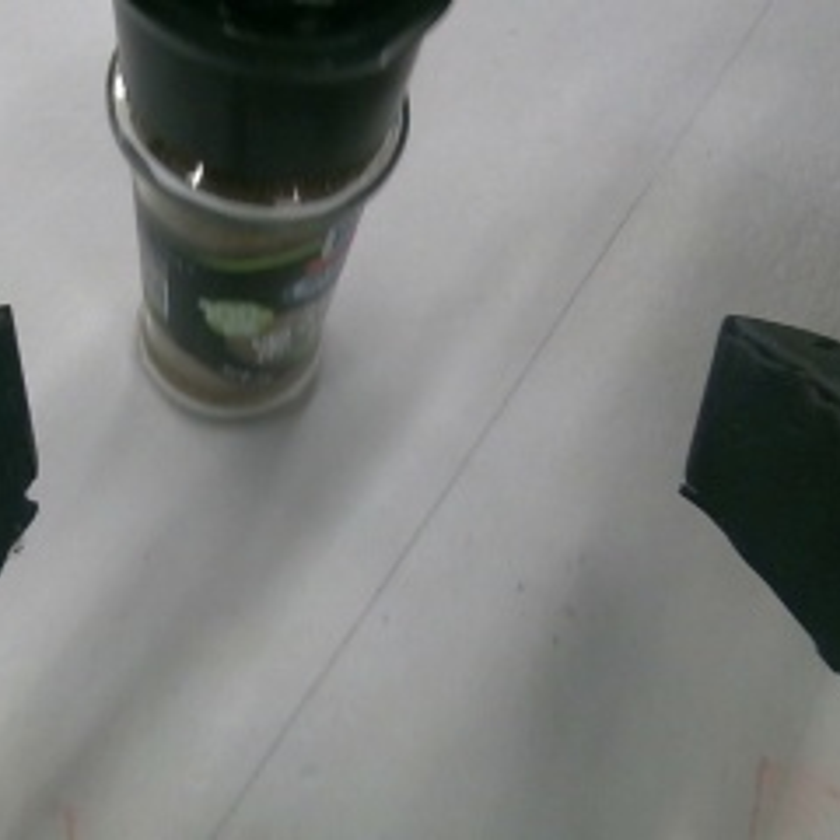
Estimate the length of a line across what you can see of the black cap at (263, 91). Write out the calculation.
True span ≈ 3.4 cm
Opposite edges: (127, 91), (404, 91)
Span in the image = 404 − 127 = 277 px
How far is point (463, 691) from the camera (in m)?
0.155
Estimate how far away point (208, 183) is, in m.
0.100
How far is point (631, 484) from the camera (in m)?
0.178
